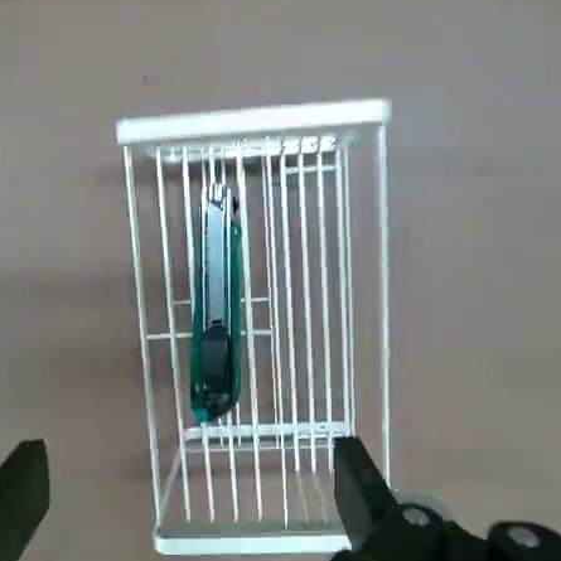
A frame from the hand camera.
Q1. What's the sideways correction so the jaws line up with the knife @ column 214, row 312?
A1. 0.2 cm right

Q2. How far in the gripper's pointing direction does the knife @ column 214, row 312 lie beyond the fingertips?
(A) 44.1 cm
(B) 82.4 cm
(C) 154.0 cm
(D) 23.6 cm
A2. D

